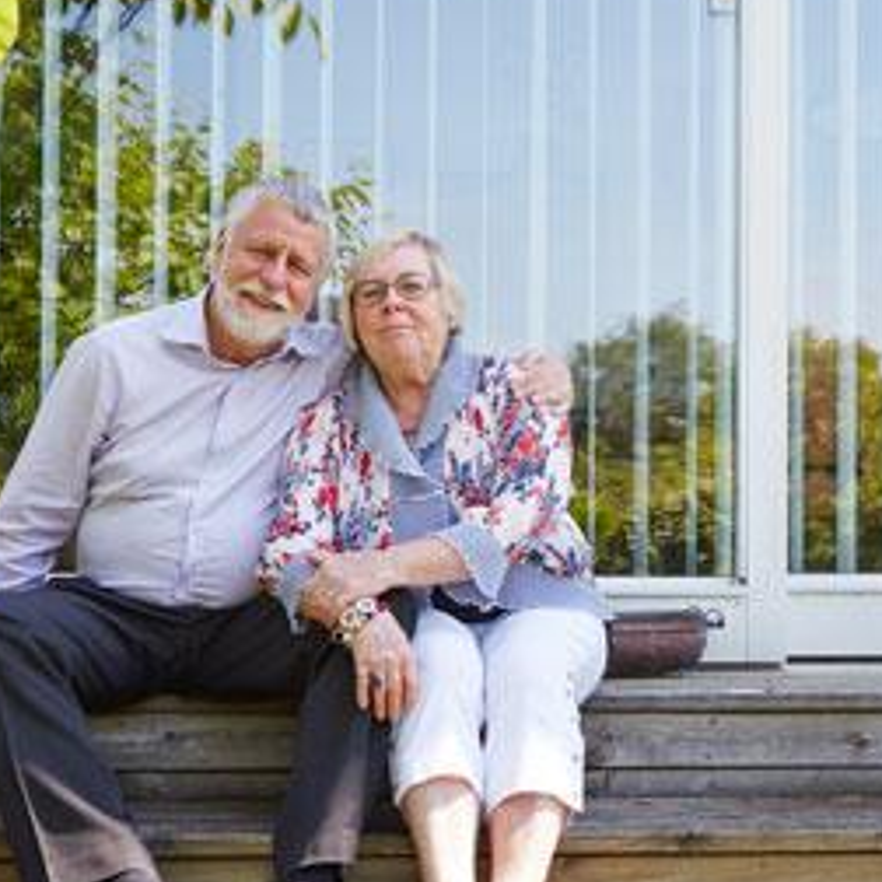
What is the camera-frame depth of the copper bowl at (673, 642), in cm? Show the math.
Edge pixels: (607, 632), (724, 625)
Physical span across the line of sight: about 19.7 cm
Span in pixels = sqrt((724 - 607)^2 + (632 - 625)^2) = 117 px
Focal length: about 1590 px
Distance from the camera = focal length * physical span / span in pixels = 1590 * 19.7 / 117 = 267.7 cm
